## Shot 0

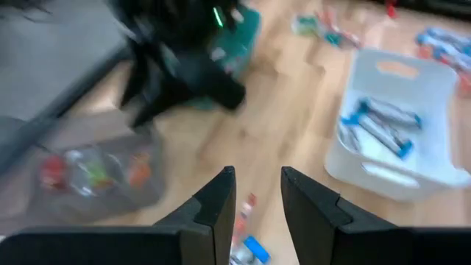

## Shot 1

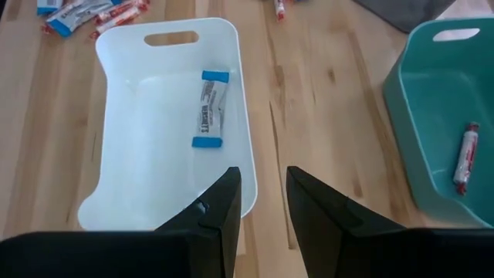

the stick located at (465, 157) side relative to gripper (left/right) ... right
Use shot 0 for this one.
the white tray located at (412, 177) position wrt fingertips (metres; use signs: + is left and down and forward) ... [-0.173, 0.071, 0.121]
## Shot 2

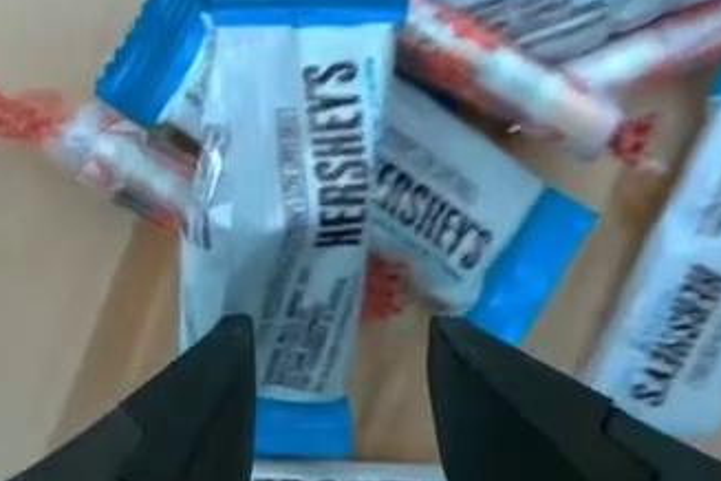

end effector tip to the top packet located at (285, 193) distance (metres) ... 0.025
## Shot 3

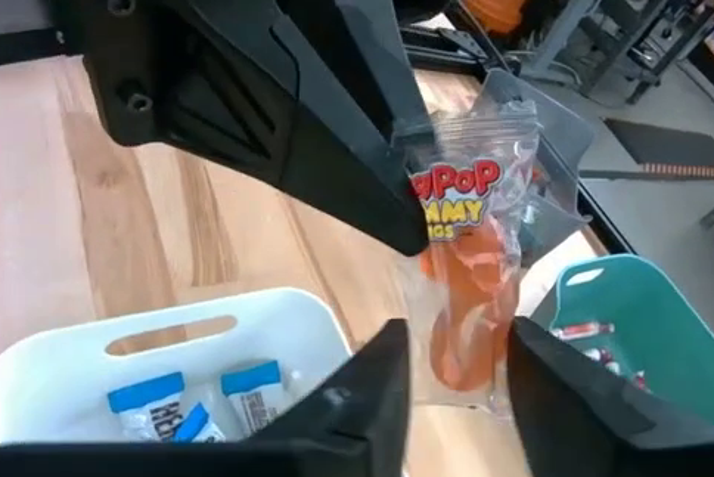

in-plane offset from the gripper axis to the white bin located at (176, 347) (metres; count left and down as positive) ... [0.130, 0.065]
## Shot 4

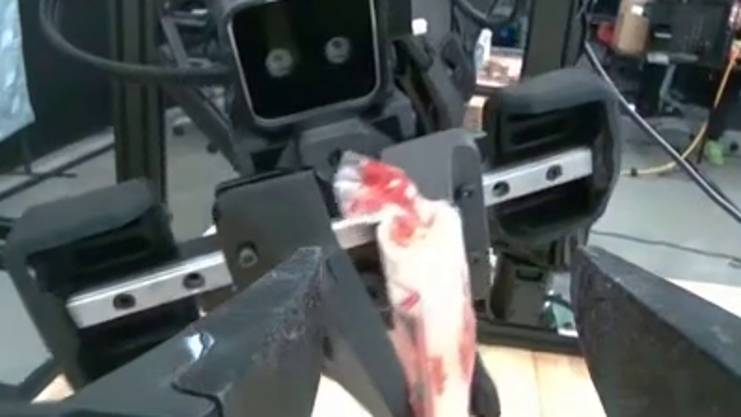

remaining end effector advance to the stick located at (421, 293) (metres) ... 0.028
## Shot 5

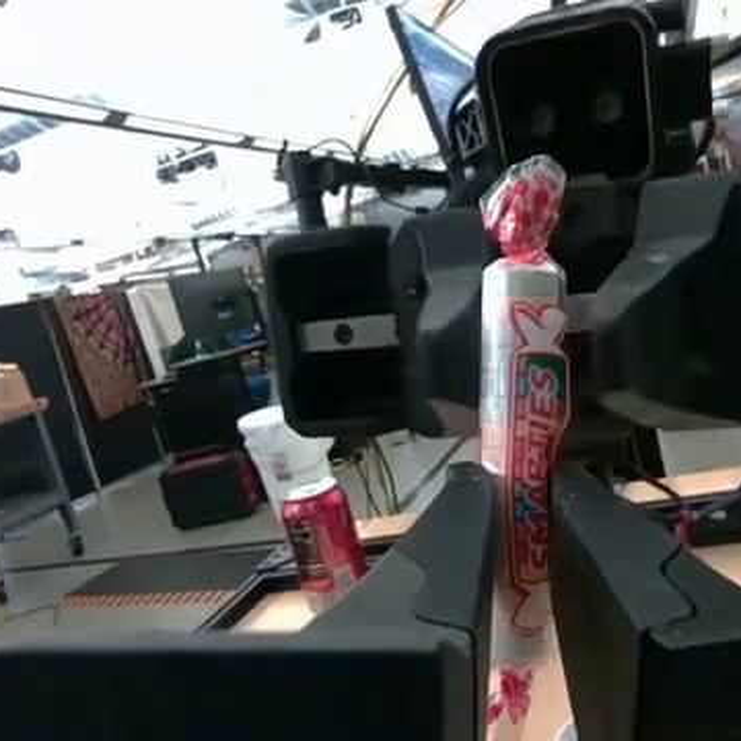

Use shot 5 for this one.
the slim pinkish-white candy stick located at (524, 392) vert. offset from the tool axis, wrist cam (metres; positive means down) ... -0.017
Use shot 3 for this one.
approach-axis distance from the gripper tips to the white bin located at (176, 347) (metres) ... 0.105
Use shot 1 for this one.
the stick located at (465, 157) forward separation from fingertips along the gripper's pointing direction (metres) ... 0.150
